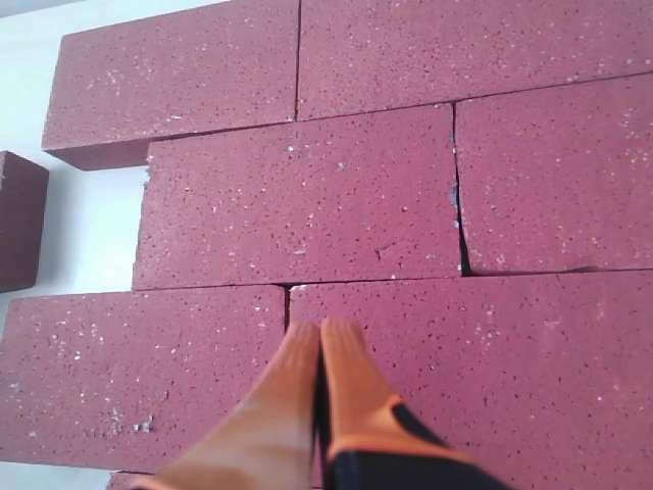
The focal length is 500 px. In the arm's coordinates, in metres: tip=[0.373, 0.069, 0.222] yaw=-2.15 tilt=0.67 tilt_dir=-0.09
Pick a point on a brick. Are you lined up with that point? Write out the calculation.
Brick: at (526, 370)
Where the gripper would land if lowered straight down: (431, 347)
Error right in the picture ≈ 0.051 m
Error up in the picture ≈ -0.011 m
Picture right, in the arm's axes = (cos(yaw), sin(yaw)) = (cos(-2.15), sin(-2.15)) = (-0.547, -0.837)
Picture up, in the arm's axes = (-sin(yaw), cos(yaw)) = (0.837, -0.547)
Move = error right * picture right + error up * picture up = 0.051 * (-0.547, -0.837) + (-0.011) * (0.837, -0.547) = (-0.037, -0.037) m
New position = tip + move = (0.373, 0.069) + (-0.037, -0.037) = (0.336, 0.032) m
Length of the move = sqrt((-0.037)^2 + (-0.037)^2) = 0.052 m
Lined up (within 0.02 m)? 0.052 >= 0.02, so no
